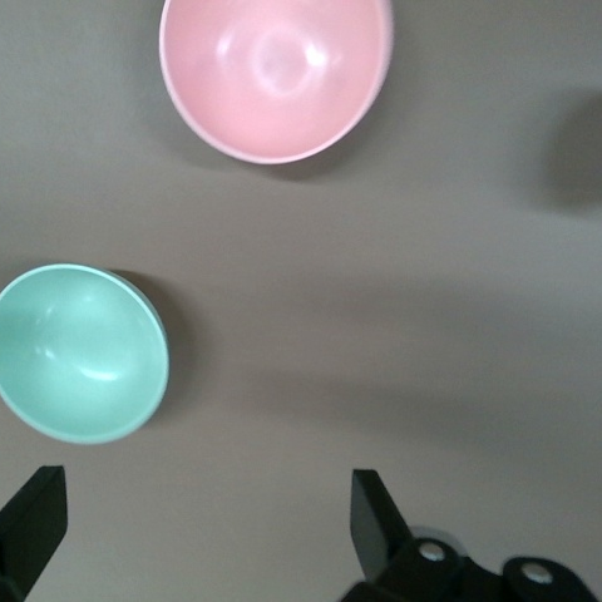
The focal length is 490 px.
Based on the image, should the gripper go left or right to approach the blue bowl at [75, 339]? left
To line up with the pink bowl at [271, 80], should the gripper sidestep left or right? right
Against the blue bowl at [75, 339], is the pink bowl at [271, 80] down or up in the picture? up
